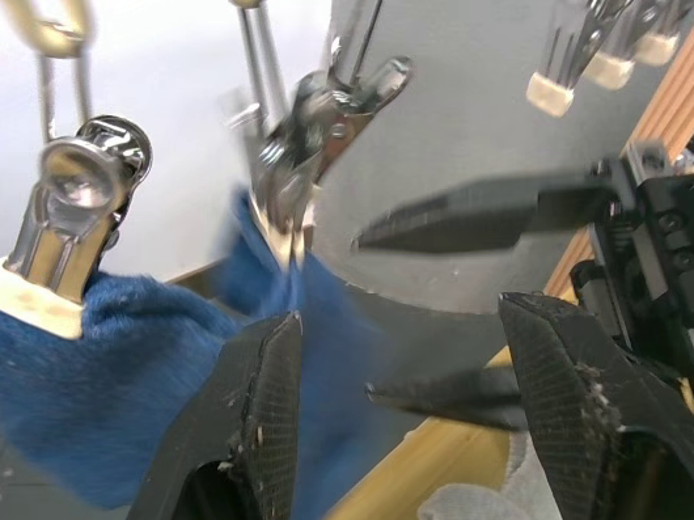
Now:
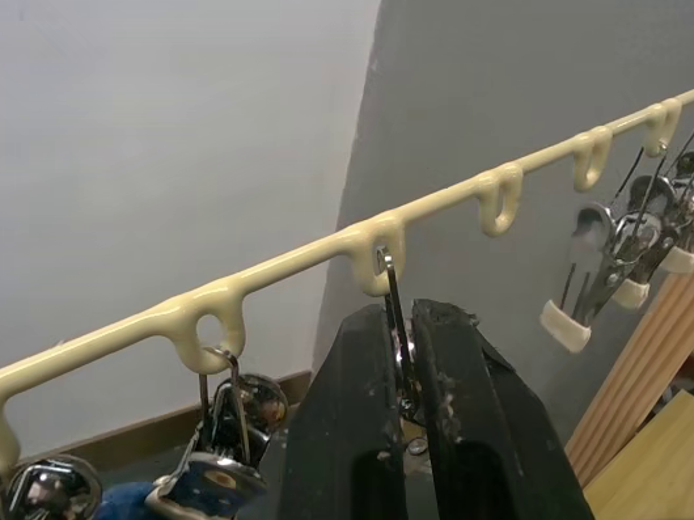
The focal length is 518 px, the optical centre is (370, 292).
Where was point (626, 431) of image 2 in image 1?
hidden
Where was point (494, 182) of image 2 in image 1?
out of view
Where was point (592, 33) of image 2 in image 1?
out of view
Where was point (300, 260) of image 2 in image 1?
out of view
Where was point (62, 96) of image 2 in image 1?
out of view
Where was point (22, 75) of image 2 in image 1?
out of view
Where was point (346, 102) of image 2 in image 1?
out of view
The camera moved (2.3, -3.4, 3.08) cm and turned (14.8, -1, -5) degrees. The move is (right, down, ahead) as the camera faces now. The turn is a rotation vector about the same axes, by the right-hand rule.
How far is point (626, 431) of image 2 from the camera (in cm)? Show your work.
Match in image 1: hidden, so can't triangulate
Depth by eye ≈ 44.8 cm
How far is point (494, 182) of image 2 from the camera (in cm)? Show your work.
Match in image 1: out of view, so can't triangulate
Depth by eye ≈ 12.1 cm
